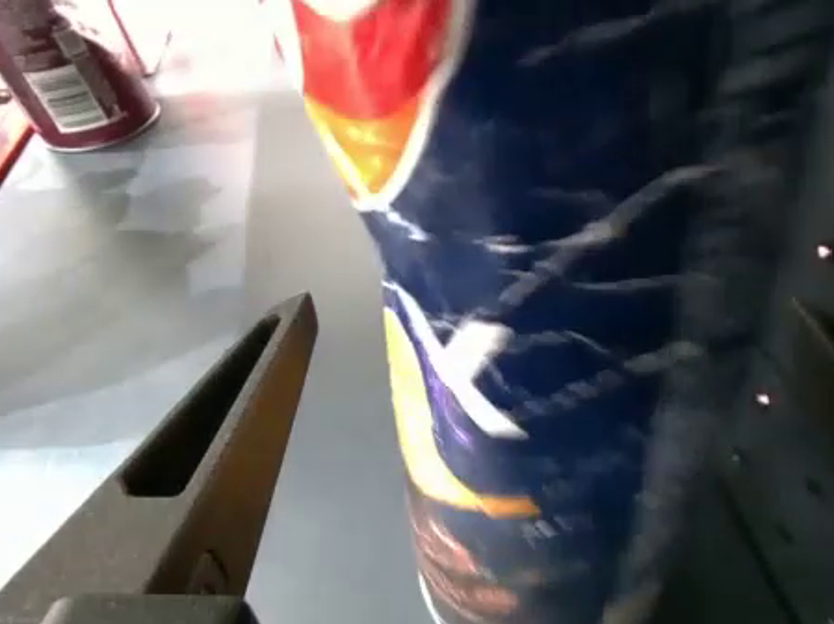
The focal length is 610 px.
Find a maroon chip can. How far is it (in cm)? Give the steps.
Pixel: (86, 99)
Opposite edges: (14, 91), (93, 39)
Apparent span = √((93 − 14)² + (91 − 39)²) = 95 px
True span ≈ 5.0 cm
Distance = focal length × true span / apparent span = 610 × 5.0 / 95 = 32.1 cm
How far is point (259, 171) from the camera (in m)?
0.328
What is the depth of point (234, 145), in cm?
34.7
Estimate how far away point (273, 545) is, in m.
0.188
